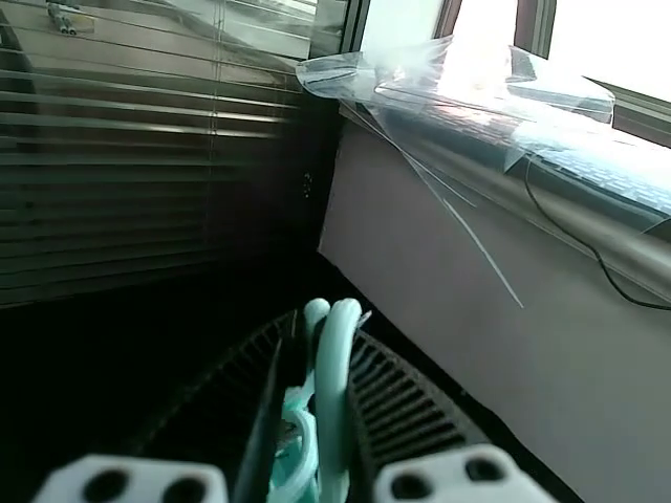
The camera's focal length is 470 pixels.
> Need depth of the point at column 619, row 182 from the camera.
~0.410 m
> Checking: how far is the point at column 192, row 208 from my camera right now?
~0.664 m
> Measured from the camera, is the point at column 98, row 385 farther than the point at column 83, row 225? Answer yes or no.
No
